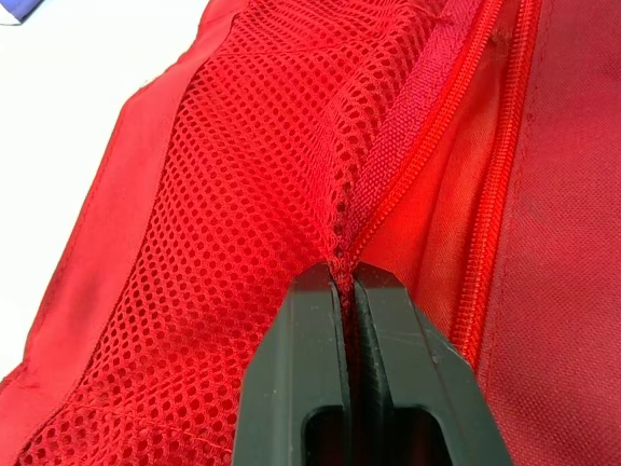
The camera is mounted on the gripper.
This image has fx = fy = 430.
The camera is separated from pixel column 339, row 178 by 9.4 centimetres.
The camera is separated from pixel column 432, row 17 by 12.0 centimetres.
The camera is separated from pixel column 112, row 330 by 12.3 centimetres.
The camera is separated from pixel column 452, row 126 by 11.7 centimetres.
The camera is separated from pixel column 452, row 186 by 11.1 centimetres.
